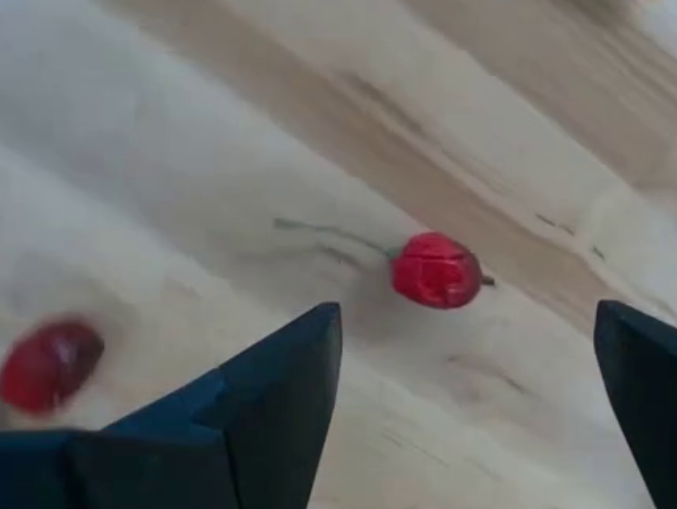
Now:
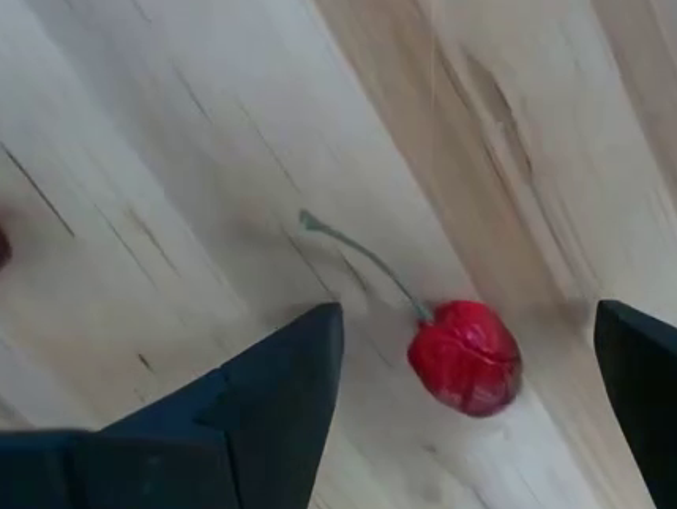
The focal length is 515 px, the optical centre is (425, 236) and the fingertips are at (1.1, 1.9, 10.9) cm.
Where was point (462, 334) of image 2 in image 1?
[420, 253]
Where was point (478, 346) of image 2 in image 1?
[434, 255]
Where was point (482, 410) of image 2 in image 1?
[459, 300]
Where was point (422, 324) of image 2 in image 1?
[392, 262]
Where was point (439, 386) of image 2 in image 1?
[420, 295]
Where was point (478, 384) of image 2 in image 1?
[448, 281]
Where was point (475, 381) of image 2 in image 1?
[444, 280]
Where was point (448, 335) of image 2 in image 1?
[411, 257]
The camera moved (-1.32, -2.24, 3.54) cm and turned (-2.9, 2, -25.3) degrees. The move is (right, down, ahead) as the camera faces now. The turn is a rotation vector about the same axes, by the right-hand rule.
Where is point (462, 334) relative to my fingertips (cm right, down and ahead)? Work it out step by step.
In image 1: (420, 253)
Lens distortion: small
Corrected for the turn = (420, 253) rotated by (2.9, -2, 25.3) degrees = (401, 220)
Disparity in y = 220 - 334 = -114 px
Pixels from centre = 220 - 236 = -16 px
Depth = (focal length · move down - pixels from centre · move ahead) / disparity = (515 · (-2.24) - (-16) · 3.54) / (-114) = (-1153.6 - (-56.64)) / (-114) = -1096.96 / (-114) = 9.6 cm
Right of the camera = (x - centre x) · depth / focal length = (462 - 425) · 9.6 / 515 = 0.7 cm
Down from the camera = (y - centre y) · depth / focal length = (334 - 236) · 9.6 / 515 = 1.8 cm
Offset = (right, down, depth) - fingertips = (0.7, 1.8, 9.6) - (1.1, 1.9, 10.9) = (-0.4, -0.1, -1.3) cm
Between the fingers? yes
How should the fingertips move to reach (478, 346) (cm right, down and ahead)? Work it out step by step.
In image 1: (434, 255)
Lens distortion: small
Corrected for the turn = (434, 255) rotated by (2.9, -2, 25.3) degrees = (413, 228)
Disparity in y = 228 - 346 = -118 px
Pixels from centre = 228 - 236 = -8 px
Depth = (focal length · move down - pixels from centre · move ahead) / disparity = (515 · (-2.24) - (-8) · 3.54) / (-118) = (-1153.6 - (-28.32)) / (-118) = -1125.28 / (-118) = 9.5 cm
Right of the camera = (x - centre x) · depth / focal length = (478 - 425) · 9.5 / 515 = 1.0 cm
Down from the camera = (y - centre y) · depth / focal length = (346 - 236) · 9.5 / 515 = 2.0 cm
Offset = (right, down, depth) - fingertips = (1.0, 2.0, 9.5) - (1.1, 1.9, 10.9) = (-0.1, 0.1, -1.4) cm
Between the fingers? yes
